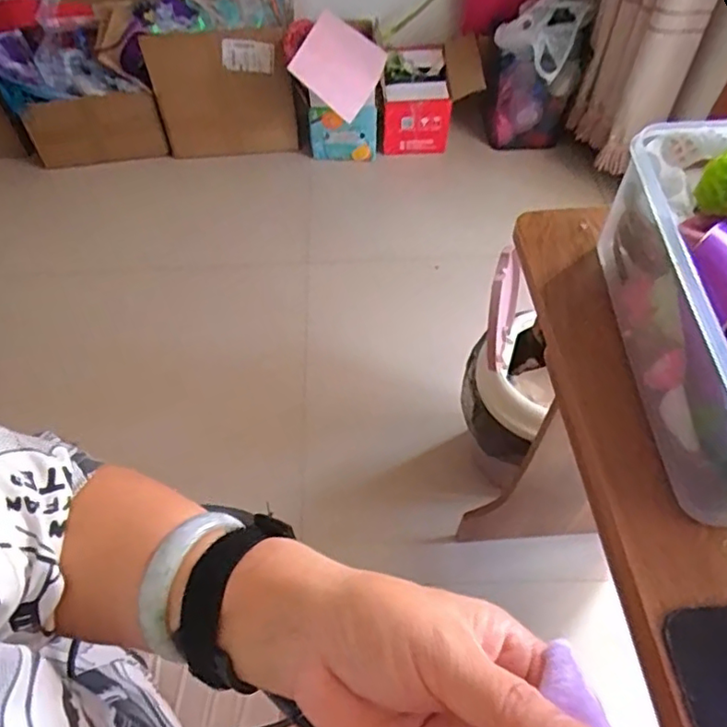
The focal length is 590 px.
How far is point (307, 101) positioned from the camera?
1462 millimetres

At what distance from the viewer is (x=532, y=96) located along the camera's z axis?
1.528 meters

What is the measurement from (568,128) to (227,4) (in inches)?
37.10

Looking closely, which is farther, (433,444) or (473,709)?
(433,444)

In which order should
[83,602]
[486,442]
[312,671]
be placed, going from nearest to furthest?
[312,671]
[83,602]
[486,442]

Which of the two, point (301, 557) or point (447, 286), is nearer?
point (301, 557)

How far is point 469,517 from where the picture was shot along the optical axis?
0.997 metres

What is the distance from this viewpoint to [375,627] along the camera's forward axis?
0.211 meters

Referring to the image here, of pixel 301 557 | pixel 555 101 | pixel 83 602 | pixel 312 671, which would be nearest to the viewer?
pixel 312 671

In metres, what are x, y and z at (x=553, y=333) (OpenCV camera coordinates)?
(0.138, -0.022, 0.434)

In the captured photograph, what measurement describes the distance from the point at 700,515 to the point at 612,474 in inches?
2.04

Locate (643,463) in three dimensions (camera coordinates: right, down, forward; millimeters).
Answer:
(175, 63, 372)

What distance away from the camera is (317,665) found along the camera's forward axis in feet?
0.728

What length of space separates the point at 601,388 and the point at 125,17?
1.609 metres

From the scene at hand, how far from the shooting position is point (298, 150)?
1.713 m

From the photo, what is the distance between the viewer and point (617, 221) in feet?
1.415

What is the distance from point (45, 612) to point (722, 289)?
1.259ft

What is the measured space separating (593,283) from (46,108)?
1.681 meters

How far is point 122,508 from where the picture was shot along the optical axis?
29.4cm

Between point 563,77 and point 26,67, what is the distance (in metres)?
1.384

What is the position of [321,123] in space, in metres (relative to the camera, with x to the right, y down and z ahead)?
(-0.112, -0.621, 1.538)

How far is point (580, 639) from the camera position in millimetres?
1006

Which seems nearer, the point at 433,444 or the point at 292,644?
the point at 292,644
